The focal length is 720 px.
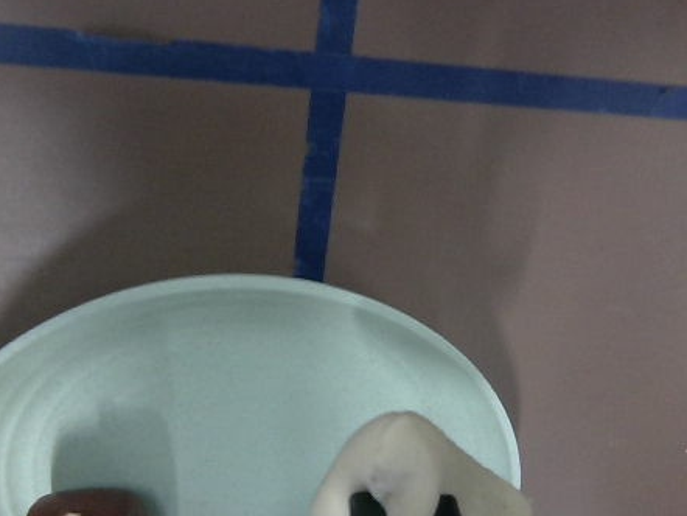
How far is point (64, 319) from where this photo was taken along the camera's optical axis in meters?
0.19

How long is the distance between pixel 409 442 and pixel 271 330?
78 millimetres

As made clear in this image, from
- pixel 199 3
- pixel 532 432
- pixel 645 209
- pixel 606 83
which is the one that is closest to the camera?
pixel 199 3

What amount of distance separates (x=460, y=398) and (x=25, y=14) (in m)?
0.17

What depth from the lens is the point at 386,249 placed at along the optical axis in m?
0.22

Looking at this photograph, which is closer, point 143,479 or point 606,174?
point 606,174

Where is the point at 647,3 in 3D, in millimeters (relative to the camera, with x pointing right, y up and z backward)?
(83, 69, -198)

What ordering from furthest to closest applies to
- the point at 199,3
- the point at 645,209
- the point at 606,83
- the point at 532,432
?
1. the point at 532,432
2. the point at 645,209
3. the point at 606,83
4. the point at 199,3

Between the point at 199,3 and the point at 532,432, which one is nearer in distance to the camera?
the point at 199,3

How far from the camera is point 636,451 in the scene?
0.938 feet

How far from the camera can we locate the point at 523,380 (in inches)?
10.18

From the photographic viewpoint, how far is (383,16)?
0.19 meters

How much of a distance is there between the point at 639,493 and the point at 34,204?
0.26 meters

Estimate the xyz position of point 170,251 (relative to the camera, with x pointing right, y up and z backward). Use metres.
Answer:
(-0.051, 0.002, -0.213)

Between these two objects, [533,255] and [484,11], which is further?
[533,255]

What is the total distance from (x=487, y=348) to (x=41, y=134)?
0.15 meters

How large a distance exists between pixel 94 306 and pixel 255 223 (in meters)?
0.05

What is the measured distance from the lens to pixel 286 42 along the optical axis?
7.46 inches

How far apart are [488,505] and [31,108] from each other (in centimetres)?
15.1

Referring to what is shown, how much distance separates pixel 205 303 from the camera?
0.21 metres

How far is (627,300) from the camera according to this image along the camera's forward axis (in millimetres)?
248

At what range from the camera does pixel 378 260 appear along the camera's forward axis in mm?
225

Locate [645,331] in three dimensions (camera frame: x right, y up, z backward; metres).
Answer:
(0.108, -0.026, -0.256)
